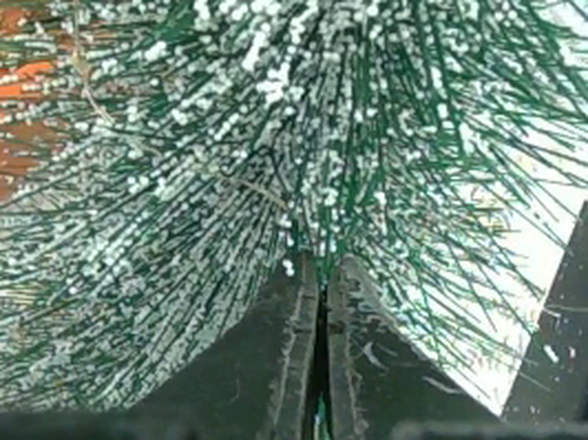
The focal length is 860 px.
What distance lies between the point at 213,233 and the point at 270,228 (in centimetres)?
1.1

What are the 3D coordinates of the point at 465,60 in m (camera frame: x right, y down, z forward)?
(0.024, -0.022, 0.118)

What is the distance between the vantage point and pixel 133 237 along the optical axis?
0.495 ft

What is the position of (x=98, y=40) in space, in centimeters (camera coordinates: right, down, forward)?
(-3.1, -2.8, 13.5)

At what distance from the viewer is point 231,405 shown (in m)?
0.09

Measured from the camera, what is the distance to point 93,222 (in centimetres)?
15.4

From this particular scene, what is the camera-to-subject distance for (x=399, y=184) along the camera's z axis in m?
0.13

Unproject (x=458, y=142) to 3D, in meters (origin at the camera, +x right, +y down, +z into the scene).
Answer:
(0.024, -0.011, 0.126)

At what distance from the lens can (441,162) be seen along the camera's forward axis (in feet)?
0.43

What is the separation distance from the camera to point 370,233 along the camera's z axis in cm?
14.0

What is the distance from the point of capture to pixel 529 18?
11.4 centimetres

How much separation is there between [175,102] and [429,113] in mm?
39

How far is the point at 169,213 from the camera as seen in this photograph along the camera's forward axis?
145 millimetres

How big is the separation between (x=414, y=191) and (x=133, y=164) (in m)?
0.05

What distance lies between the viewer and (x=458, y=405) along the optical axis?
8.7 centimetres
